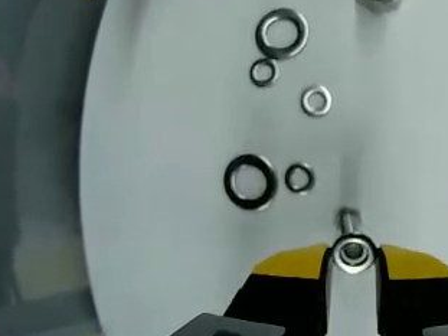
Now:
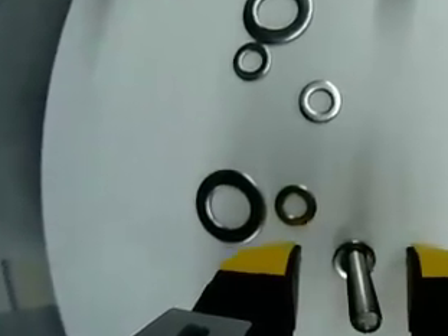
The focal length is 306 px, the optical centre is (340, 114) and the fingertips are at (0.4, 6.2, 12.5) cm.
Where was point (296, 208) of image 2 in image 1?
[300, 180]
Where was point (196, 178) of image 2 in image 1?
[223, 161]
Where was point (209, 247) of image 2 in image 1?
[233, 215]
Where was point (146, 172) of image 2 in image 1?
[179, 159]
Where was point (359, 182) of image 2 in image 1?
[348, 161]
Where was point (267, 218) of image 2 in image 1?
[278, 189]
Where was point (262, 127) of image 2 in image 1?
[273, 121]
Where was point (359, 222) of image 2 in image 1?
[349, 192]
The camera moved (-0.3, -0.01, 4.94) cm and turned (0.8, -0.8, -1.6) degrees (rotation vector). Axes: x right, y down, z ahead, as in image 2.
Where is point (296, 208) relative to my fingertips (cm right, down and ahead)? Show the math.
Same point in image 1: (300, 180)
Lens distortion: small
With the camera's turn undone = (300, 180) rotated by (-0.8, 0.8, 1.6) degrees = (302, 183)
Disparity in y = 183 - 208 = -25 px
Pixels from centre = 183 - 114 = 69 px
Depth = (focal length * move down - pixels from centre * move ahead) / disparity = (306 * (-0.01) - 69 * 4.94) / (-25) = (-3.06 - 340.86) / (-25) = -343.92 / (-25) = 13.8 cm
Right of the camera ~ -2.1 cm
Down from the camera ~ 4.4 cm
From the fingertips = (right, down, depth) - fingertips = (-2.1, 4.4, 13.8) - (0.4, 6.2, 12.5) = (-2.5, -1.8, 1.3) cm
Between the fingers? maybe
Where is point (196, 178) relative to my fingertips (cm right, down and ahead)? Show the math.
Same point in image 1: (223, 161)
Lens distortion: too large to triangulate
Depth by eye ~ 13.7 cm
Right of the camera ~ -7.1 cm
Down from the camera ~ 3.1 cm
From the fingertips = (right, down, depth) - fingertips = (-7.1, 3.1, 13.7) - (0.4, 6.2, 12.5) = (-7.5, -3.1, 1.2) cm
Between the fingers? no
